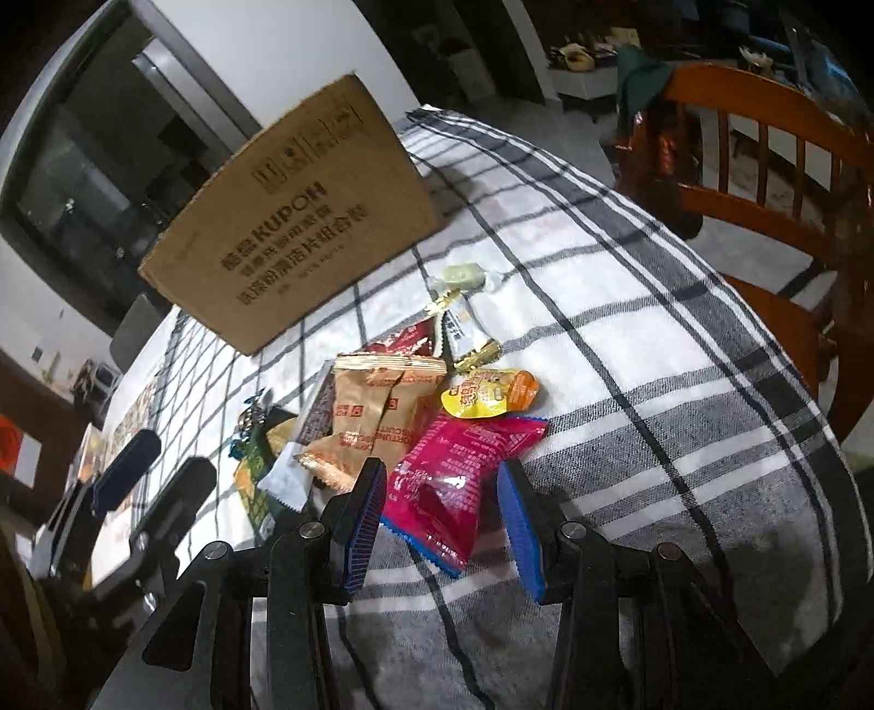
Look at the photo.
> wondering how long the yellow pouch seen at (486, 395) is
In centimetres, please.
4.8 centimetres
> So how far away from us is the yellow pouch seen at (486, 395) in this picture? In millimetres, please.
154 millimetres
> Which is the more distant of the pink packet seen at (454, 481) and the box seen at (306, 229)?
the box
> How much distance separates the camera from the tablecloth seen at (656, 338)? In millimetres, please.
146 millimetres
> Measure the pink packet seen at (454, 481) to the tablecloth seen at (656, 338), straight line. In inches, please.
4.8 inches
